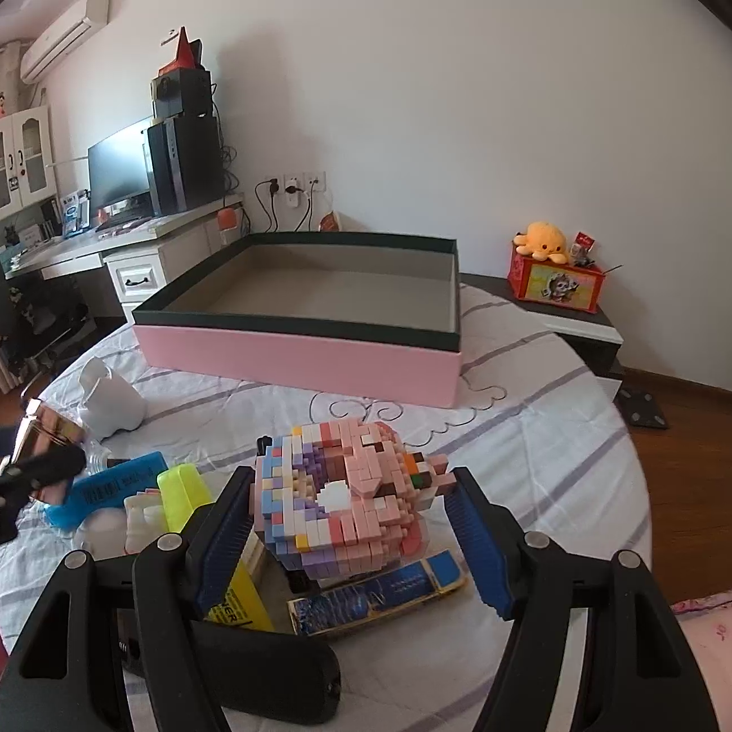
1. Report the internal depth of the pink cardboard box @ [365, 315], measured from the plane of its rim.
0.05 meters
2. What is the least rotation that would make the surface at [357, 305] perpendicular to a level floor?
90°
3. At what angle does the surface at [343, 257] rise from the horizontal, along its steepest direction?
86°
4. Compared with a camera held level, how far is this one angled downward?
36°
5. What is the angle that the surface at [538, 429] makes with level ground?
0°
